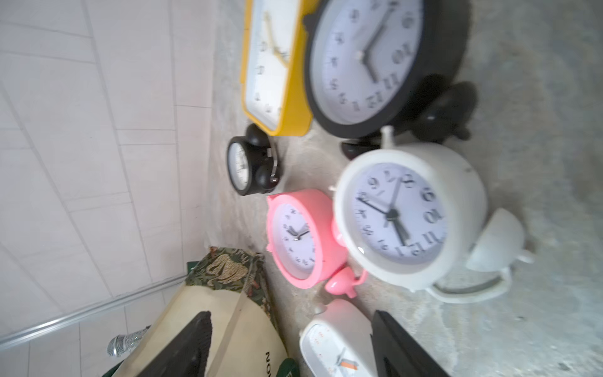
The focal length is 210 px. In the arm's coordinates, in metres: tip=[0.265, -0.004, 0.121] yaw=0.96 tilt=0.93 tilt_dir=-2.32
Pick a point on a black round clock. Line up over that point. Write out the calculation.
Black round clock: pixel (386, 49)
Spot straight below the gripper: (396, 249)
Gap right in the picture ≈ -0.032 m
Gap up in the picture ≈ 0.117 m
Picture right, in the arm's axes = (cos(yaw), sin(yaw)) = (cos(0.96), sin(0.96)) = (0.574, 0.819)
Picture up, in the arm's axes = (-sin(yaw), cos(yaw)) = (-0.819, 0.574)
Move = gap right × picture right + gap up × picture up = -0.032 × (0.574, 0.819) + 0.117 × (-0.819, 0.574) = (-0.114, 0.041) m
New position = tip + move = (0.265, -0.004) + (-0.114, 0.041) = (0.151, 0.037) m
Distance to move = √((-0.114)² + 0.041²) = 0.121 m
Lined up already (within 0.02 m)? 0.121 ≥ 0.02, so no
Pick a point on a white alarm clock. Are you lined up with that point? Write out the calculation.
White alarm clock: pixel (411, 203)
Spot straight below the gripper: (396, 249)
Gap right in the picture ≈ 0.003 m
Gap up in the picture ≈ 0.033 m
Picture right, in the arm's axes = (cos(yaw), sin(yaw)) = (cos(0.96), sin(0.96)) = (0.574, 0.819)
Picture up, in the arm's axes = (-sin(yaw), cos(yaw)) = (-0.819, 0.574)
Move = gap right × picture right + gap up × picture up = 0.003 × (0.574, 0.819) + 0.033 × (-0.819, 0.574) = (-0.025, 0.021) m
New position = tip + move = (0.265, -0.004) + (-0.025, 0.021) = (0.240, 0.017) m
Distance to move = √((-0.025)² + 0.021²) = 0.033 m
Lined up (within 0.02 m)? 0.033 ≥ 0.02, so no
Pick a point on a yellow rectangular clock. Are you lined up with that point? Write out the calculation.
Yellow rectangular clock: pixel (275, 37)
Spot straight below the gripper: (396, 249)
Gap right in the picture ≈ -0.174 m
Gap up in the picture ≈ 0.155 m
Picture right, in the arm's axes = (cos(yaw), sin(yaw)) = (cos(0.96), sin(0.96)) = (0.574, 0.819)
Picture up, in the arm's axes = (-sin(yaw), cos(yaw)) = (-0.819, 0.574)
Move = gap right × picture right + gap up × picture up = -0.174 × (0.574, 0.819) + 0.155 × (-0.819, 0.574) = (-0.227, -0.054) m
New position = tip + move = (0.265, -0.004) + (-0.227, -0.054) = (0.038, -0.058) m
Distance to move = √((-0.227)² + (-0.054)²) = 0.233 m
Lined up (within 0.02 m)? 0.233 ≥ 0.02, so no
